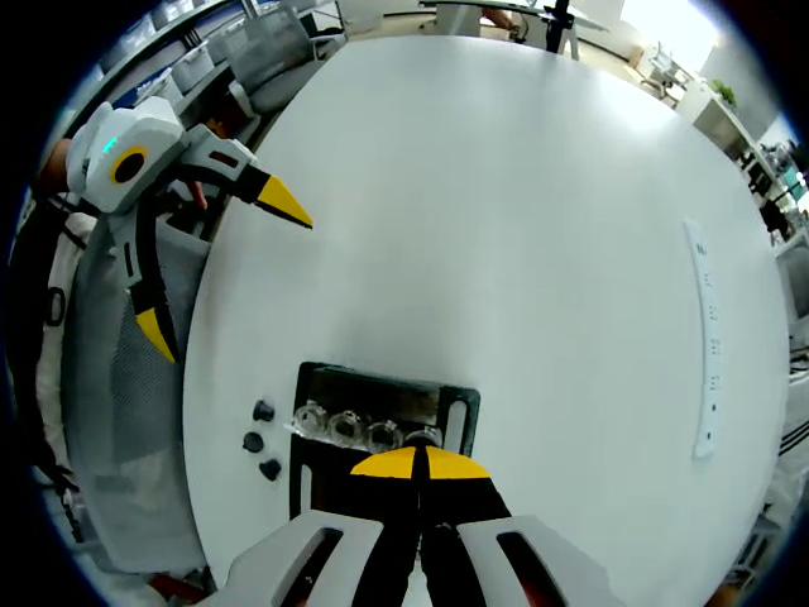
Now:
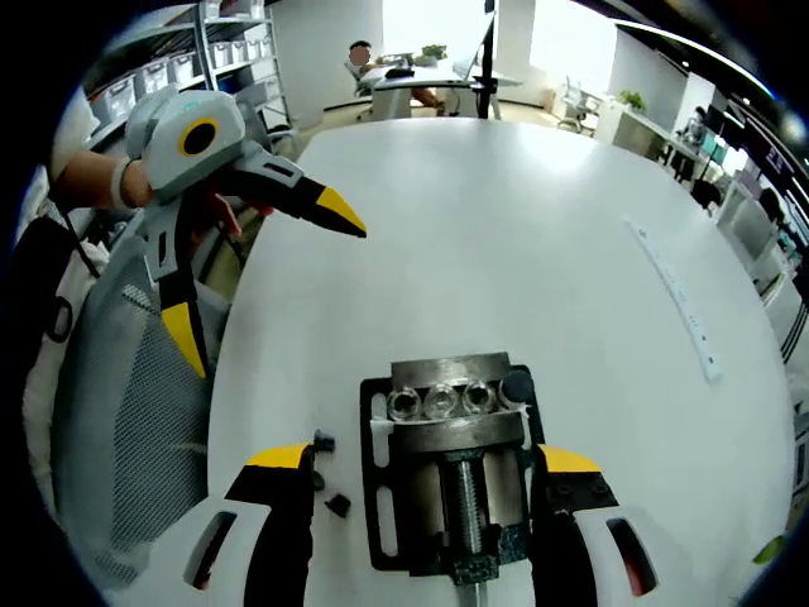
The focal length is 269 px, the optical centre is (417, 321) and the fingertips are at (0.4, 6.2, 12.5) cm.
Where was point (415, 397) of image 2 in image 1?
[323, 415]
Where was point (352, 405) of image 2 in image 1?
[290, 385]
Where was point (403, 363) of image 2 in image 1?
[326, 370]
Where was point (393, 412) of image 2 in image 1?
[304, 424]
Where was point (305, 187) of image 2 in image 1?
[249, 178]
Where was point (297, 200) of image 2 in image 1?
[243, 191]
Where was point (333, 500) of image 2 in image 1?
[267, 462]
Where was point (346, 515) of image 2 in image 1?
[276, 478]
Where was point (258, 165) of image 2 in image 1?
[204, 154]
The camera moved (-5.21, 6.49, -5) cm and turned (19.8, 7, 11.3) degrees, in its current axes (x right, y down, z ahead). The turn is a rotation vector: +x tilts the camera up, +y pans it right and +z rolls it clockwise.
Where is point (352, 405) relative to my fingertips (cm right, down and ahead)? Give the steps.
Same point in image 1: (290, 385)
Lens distortion: small
Corrected for the turn = (290, 385) rotated by (-19.8, -7, -11.3) degrees = (248, 543)
Shift in y = 543 - 405 = 138 px
Pixels from centre = 543 - 321 = 222 px
Depth = (focal length * move down - pixels from centre * move ahead) / shift = (269 * 6.49 - 222 * (-5)) / 138 = (1745.81 - (-1110)) / 138 = 2855.81 / 138 = 20.7 cm
Right of the camera ~ -5.3 cm
Down from the camera ~ 6.8 cm
Offset = (right, down, depth) - fingertips = (-5.3, 6.8, 20.7) - (0.4, 6.2, 12.5) = (-5.7, 0.6, 8.2) cm
Would the fingertips close on that exact spot? no
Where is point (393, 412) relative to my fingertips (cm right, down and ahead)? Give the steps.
Same point in image 1: (304, 424)
Lens distortion: too large to triangulate
Depth by eye ~ 15.4 cm
Right of the camera ~ -1.4 cm
Down from the camera ~ 5.5 cm
Offset = (right, down, depth) - fingertips = (-1.4, 5.5, 15.4) - (0.4, 6.2, 12.5) = (-1.8, -0.7, 2.9) cm
Would the fingertips close on that exact spot? no
